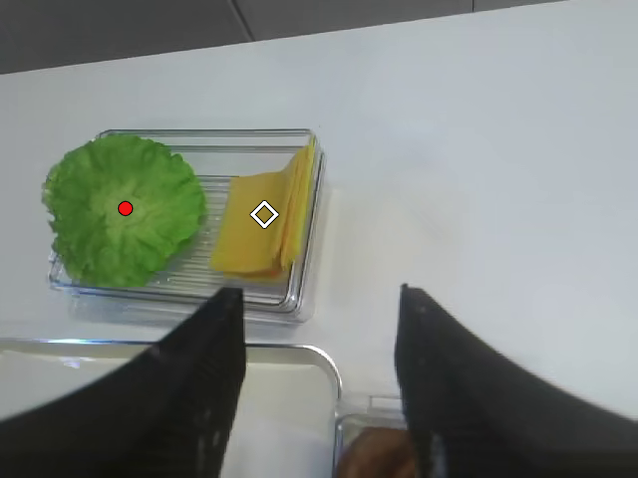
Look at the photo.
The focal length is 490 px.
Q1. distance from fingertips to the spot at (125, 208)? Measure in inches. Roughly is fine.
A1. 13 inches

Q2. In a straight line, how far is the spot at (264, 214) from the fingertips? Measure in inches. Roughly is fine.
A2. 10 inches

